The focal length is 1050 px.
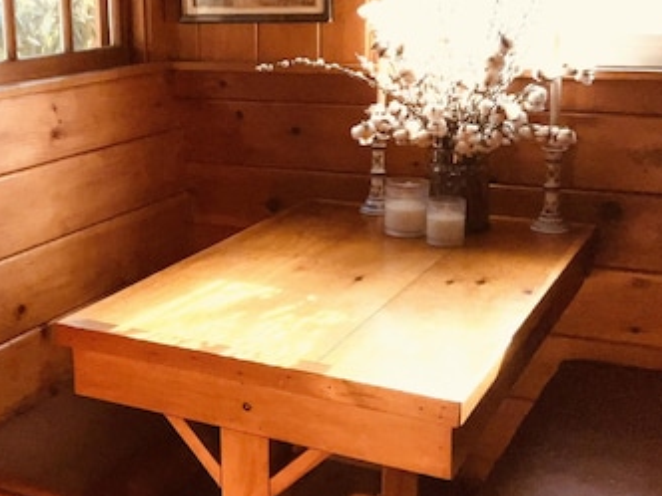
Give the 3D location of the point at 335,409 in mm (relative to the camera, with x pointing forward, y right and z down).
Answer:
(1588, 6, 241)

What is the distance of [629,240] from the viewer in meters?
2.57

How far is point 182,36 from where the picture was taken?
2946 mm

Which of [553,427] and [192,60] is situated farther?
[192,60]

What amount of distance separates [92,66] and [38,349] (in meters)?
0.80

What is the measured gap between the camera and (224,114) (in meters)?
2.94

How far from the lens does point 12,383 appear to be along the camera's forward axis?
234cm

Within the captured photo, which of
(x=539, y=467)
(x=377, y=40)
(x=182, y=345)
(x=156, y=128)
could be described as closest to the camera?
(x=182, y=345)

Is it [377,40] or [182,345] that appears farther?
[377,40]

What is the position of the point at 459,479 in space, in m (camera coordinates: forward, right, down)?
(2.93, 0.34, 0.63)

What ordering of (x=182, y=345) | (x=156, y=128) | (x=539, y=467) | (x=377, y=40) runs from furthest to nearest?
(x=156, y=128) > (x=377, y=40) > (x=539, y=467) > (x=182, y=345)

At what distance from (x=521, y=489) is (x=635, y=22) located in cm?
120

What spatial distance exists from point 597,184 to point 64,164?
1282mm

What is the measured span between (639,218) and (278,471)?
114cm

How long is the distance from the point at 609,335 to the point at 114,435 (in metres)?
1.23

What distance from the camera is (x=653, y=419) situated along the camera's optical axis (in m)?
2.28

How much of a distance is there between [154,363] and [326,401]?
1.03 ft

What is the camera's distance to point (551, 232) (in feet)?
8.04

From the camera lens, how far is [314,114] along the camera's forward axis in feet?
9.28

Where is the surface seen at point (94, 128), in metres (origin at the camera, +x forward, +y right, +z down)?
(2.61, -0.60, -0.30)

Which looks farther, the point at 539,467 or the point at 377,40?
the point at 377,40

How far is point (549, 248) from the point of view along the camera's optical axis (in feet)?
7.68

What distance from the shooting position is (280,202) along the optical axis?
9.62ft
